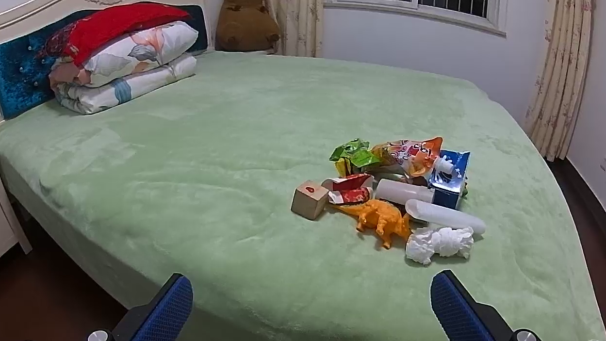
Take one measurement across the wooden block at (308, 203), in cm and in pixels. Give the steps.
True size ≈ 5.1 cm
Edges: (302, 217), (318, 182)
Apparent size = √((318 - 302)² + (217 - 182)²) = 38 px
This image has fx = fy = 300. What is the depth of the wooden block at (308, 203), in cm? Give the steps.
Depth = focal length · true size / apparent size = 300 · 5.1 / 38 = 40.3 cm
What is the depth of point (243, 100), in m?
0.92
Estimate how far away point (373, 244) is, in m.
0.35
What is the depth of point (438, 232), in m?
0.33
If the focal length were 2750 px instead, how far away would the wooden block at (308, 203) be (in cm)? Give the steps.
Depth = focal length · true size / apparent size = 2750 · 5.1 / 38 = 369.1 cm
